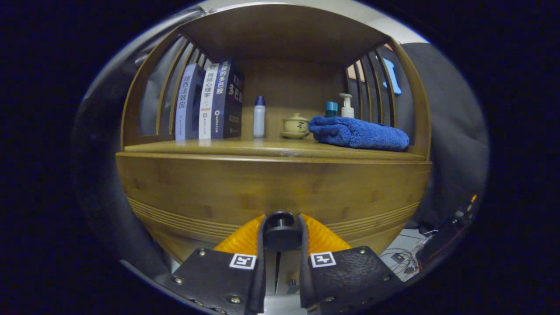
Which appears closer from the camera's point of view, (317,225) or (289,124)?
(317,225)

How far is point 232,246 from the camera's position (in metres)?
0.08

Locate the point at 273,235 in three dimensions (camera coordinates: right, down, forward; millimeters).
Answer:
(-8, 72, 110)

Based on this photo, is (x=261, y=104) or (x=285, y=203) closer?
(x=285, y=203)

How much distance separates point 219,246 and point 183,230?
11.1cm

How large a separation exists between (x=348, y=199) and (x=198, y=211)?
17.4 cm

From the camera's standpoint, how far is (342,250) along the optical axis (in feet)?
0.22

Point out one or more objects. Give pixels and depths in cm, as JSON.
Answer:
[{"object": "drawer knob", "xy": [280, 234], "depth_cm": 11.0}, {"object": "square coded tag", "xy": [243, 261], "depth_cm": 6.1}]

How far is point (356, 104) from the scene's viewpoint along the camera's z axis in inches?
16.69

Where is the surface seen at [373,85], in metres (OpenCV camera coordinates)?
(0.287, -0.282, 0.316)

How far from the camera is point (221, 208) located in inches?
5.39

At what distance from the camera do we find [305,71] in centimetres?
44.3

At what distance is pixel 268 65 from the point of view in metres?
0.42

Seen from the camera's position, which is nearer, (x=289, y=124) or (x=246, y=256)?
(x=246, y=256)

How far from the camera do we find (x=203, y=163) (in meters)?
0.13

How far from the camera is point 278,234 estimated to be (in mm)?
110

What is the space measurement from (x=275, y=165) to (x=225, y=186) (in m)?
0.06

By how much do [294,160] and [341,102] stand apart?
19.39 inches
